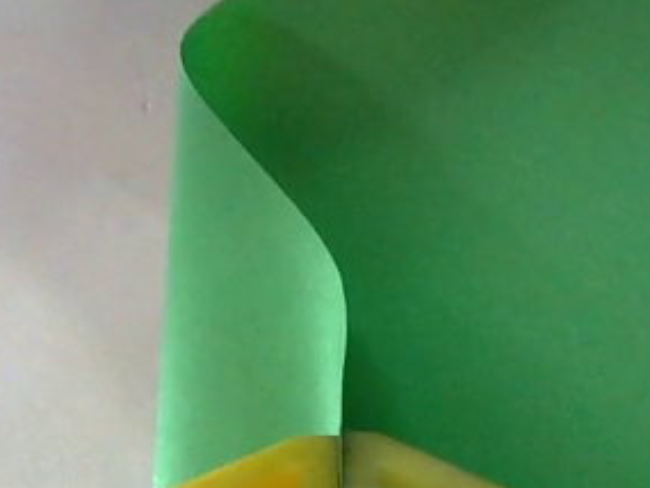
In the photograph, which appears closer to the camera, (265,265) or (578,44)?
(578,44)

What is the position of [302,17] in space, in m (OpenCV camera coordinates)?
(-0.004, -0.035, 0.135)

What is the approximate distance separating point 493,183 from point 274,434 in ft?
0.153

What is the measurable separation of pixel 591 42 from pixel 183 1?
2.80 inches

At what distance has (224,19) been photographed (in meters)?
0.144

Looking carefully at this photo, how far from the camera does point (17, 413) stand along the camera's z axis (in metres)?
0.160

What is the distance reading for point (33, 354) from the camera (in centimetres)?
15.9

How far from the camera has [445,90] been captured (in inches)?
4.77

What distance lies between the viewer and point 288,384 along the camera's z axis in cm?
12.9

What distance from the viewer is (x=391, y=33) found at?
0.127m

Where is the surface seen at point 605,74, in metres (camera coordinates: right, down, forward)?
(0.035, -0.021, 0.110)

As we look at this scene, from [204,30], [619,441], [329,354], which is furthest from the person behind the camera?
[204,30]

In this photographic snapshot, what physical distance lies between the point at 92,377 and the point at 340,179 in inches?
2.21

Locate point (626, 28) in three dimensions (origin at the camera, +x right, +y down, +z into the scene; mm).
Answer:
(37, -27, 109)

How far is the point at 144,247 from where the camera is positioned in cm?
14.8

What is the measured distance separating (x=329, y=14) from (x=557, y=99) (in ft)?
0.127

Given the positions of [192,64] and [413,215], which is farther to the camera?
[192,64]

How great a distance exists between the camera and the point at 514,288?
0.372 ft

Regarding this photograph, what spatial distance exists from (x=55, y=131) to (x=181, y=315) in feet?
0.153

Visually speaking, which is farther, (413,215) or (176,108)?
(176,108)

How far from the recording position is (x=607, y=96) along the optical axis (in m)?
0.109

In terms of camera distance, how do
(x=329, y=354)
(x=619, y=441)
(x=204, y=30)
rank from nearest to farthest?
(x=619, y=441) → (x=329, y=354) → (x=204, y=30)
